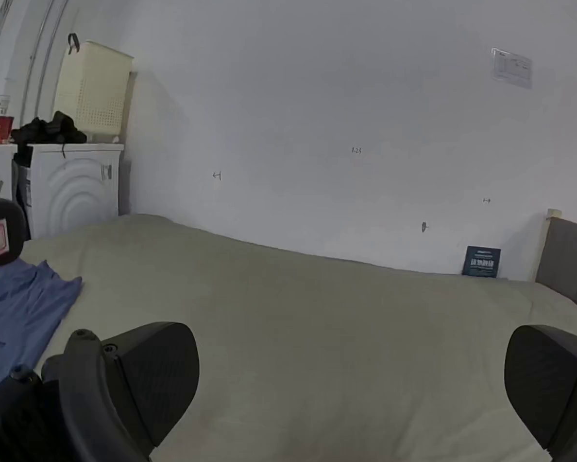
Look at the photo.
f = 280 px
<question>At what distance from the camera does point (499, 16) appear? Roughly is fine. Reply in plain English.</question>
<answer>It's 72 cm away.</answer>
<question>At what distance from the camera does point (503, 205) appear? Roughly is fine. Reply in plain English.</question>
<answer>It's 94 cm away.</answer>
<question>At what distance from the camera does point (160, 141) appear? Roughly is fine. Reply in plain English.</question>
<answer>It's 137 cm away.</answer>
<question>At what distance from the camera does point (380, 223) appear? Roughly is fine. Reply in plain English.</question>
<answer>It's 112 cm away.</answer>
